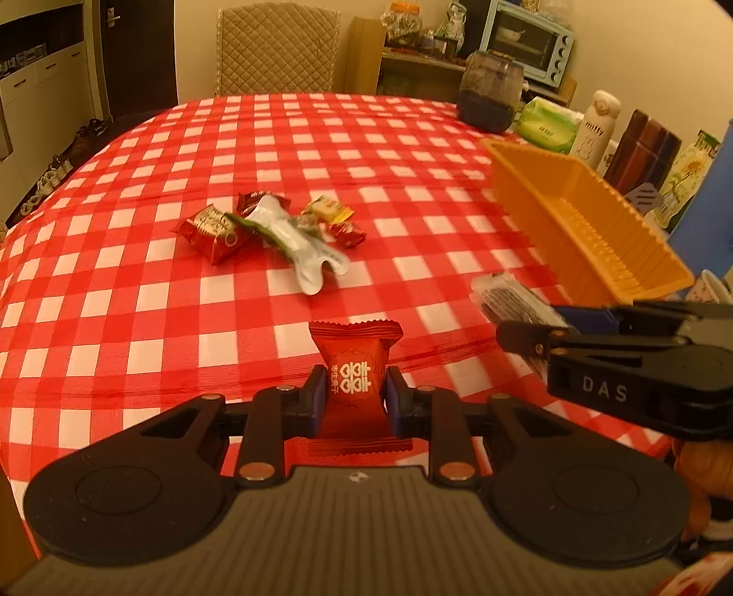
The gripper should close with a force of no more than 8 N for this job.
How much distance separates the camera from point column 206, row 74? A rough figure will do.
1.10m
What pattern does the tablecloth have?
It has a red and white checked pattern.
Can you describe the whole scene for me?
A gripper is holding a small red packet above a table in an indoor room, with a pile of other wrapped packets further back. A second gripper is on the right, near a yellow-orange plastic basket. A chair, a dark door and a toaster oven can be seen in the background.
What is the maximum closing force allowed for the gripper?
8 N
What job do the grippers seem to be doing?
Picking up small wrapped packets, perhaps to sort them.
